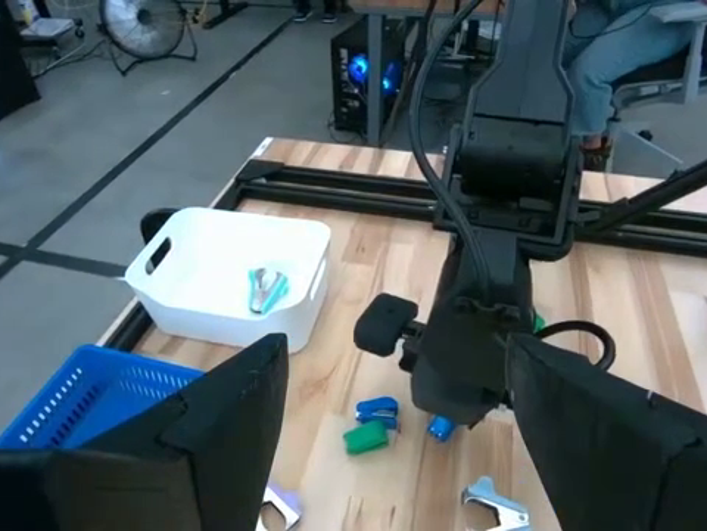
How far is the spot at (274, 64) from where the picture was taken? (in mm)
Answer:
3535 millimetres.
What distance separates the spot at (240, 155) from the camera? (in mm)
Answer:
2533 millimetres.
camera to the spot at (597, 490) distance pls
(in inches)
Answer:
2.9 inches.
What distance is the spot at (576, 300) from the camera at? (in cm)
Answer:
55.7 centimetres.
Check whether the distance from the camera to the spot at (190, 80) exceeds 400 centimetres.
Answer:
No.
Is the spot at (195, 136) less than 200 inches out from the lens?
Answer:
Yes.
